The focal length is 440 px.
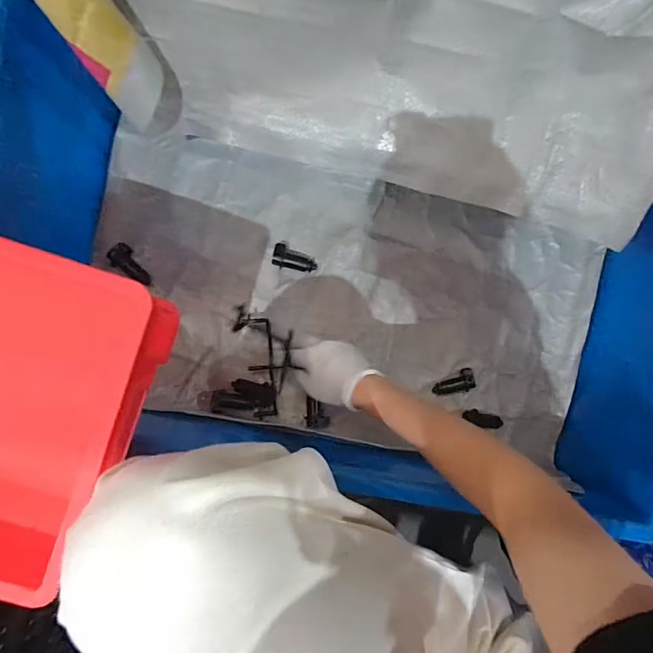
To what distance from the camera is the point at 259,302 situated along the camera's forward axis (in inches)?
25.88

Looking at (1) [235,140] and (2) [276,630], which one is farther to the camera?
(1) [235,140]

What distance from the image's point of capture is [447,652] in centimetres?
28.2

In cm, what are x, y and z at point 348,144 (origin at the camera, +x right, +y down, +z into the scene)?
(3.1, -21.2, 55.8)

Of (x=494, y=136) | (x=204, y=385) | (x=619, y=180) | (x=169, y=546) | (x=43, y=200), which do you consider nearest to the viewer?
(x=169, y=546)

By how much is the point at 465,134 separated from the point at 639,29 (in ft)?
0.575

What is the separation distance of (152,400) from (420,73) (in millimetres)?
527

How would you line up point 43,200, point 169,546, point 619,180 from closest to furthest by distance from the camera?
point 169,546, point 619,180, point 43,200

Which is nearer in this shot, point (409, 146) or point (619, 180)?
point (619, 180)

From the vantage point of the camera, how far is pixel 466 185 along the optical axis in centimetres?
54.4

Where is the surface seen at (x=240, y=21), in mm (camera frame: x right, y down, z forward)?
(-83, -305, 505)

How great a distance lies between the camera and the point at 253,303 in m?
0.657

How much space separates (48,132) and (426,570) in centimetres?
61.8

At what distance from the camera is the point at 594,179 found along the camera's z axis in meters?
0.480

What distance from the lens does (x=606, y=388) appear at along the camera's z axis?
556mm

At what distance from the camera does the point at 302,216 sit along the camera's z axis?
0.668 meters

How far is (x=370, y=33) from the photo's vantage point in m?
0.482

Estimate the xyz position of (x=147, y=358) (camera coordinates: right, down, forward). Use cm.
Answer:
(-14.9, 3.2, 38.7)

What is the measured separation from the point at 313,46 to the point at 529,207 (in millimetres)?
295

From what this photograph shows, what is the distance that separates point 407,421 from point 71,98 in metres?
0.557

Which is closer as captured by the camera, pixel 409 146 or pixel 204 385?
pixel 409 146

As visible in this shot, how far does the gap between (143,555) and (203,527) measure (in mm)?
29

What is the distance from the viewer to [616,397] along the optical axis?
0.531 m
